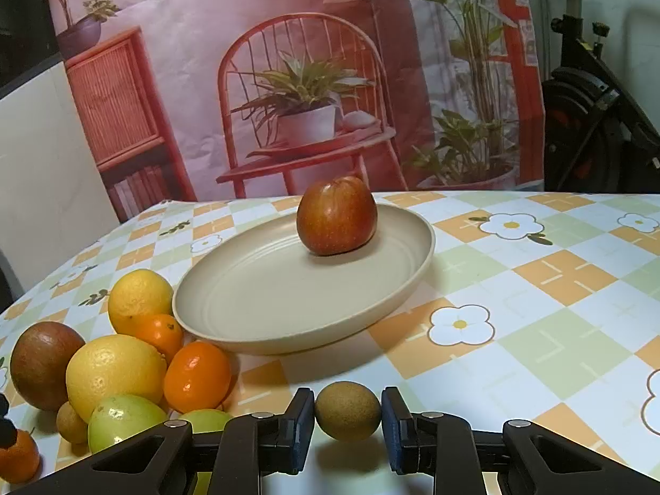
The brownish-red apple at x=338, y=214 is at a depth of 29.9 cm.
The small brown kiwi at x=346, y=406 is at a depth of 13.0 cm.
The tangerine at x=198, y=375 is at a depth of 19.7 cm.
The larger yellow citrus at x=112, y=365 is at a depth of 18.7 cm.
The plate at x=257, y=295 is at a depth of 30.0 cm.
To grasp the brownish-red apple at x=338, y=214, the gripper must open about 6.4 cm.
